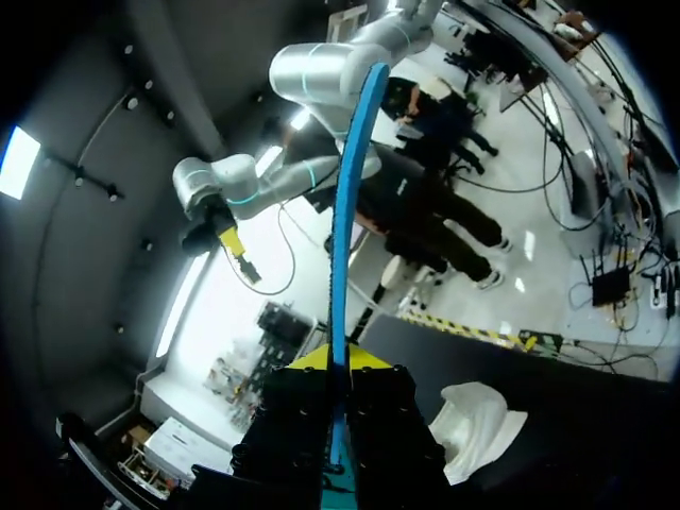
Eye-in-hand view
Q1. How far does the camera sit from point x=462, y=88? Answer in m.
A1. Approximately 3.18m.

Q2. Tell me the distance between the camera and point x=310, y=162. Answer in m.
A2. Approximately 0.66m.

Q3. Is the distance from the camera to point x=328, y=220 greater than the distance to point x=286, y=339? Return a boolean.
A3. True

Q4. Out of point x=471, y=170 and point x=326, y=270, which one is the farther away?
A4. Point x=326, y=270.

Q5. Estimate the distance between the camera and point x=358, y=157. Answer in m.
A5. Approximately 0.08m.

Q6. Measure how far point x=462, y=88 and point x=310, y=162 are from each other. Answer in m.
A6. Approximately 4.98m.

